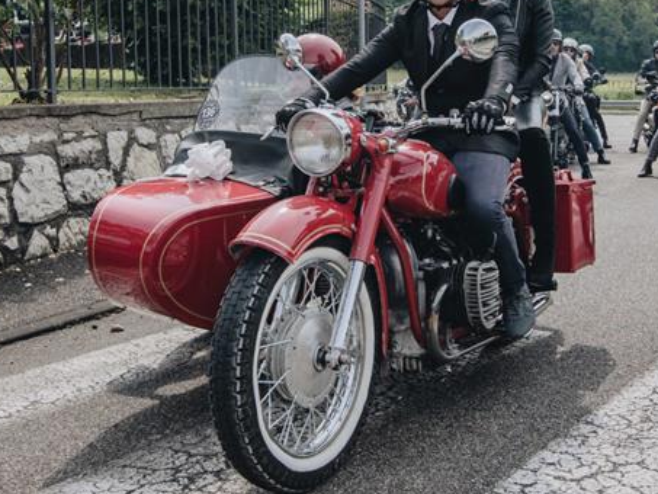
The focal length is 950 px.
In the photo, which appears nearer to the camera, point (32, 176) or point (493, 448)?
point (493, 448)

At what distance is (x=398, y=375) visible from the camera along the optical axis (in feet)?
14.7

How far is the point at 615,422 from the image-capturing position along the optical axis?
3.79m

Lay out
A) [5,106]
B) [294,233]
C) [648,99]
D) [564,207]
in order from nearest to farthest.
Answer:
[294,233] < [564,207] < [5,106] < [648,99]

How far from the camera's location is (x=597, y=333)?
5062 millimetres

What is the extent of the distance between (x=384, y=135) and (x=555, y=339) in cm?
195

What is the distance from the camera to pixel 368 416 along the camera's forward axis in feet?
12.3

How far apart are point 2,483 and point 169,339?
1.83 meters

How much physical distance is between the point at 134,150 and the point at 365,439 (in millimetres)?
4705

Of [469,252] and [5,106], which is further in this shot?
[5,106]

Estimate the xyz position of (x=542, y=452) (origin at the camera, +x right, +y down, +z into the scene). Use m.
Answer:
(0.77, 0.74, 3.48)

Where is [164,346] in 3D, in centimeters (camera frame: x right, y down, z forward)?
(-86, 52, 503)

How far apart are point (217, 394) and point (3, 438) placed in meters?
1.34

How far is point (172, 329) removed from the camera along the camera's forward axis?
212 inches

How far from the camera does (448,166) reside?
3876 mm

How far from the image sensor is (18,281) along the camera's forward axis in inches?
251

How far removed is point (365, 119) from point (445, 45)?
0.54 metres

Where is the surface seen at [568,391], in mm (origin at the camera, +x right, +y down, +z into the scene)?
(1037, 624, 4141)

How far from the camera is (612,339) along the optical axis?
4949mm

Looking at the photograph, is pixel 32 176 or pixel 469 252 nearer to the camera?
pixel 469 252

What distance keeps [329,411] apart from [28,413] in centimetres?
143

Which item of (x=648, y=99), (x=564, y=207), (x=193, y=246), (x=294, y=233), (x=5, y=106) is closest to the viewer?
(x=294, y=233)

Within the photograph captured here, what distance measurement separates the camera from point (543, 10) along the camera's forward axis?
194 inches
